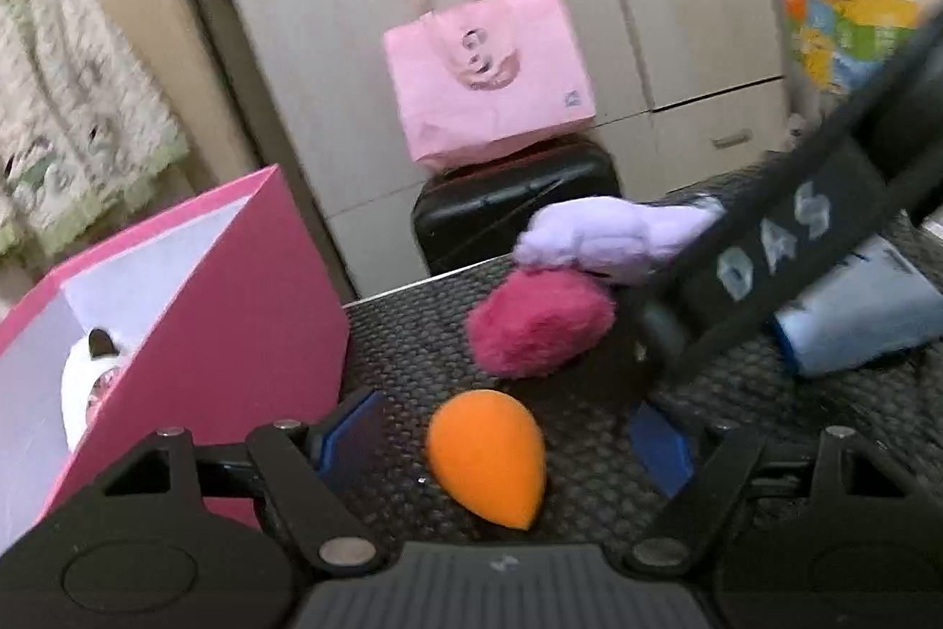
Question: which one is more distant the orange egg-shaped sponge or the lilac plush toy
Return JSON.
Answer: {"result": "lilac plush toy"}

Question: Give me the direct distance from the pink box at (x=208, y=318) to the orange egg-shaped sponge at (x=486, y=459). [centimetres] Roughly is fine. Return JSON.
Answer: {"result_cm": 11}

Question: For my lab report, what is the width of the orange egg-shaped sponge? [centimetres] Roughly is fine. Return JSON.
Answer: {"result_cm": 4}

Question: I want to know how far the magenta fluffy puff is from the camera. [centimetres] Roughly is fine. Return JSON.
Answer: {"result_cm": 21}

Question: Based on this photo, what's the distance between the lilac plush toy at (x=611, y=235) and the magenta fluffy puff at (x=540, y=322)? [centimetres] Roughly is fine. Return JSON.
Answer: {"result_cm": 5}

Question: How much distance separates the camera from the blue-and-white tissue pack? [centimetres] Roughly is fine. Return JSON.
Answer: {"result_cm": 17}

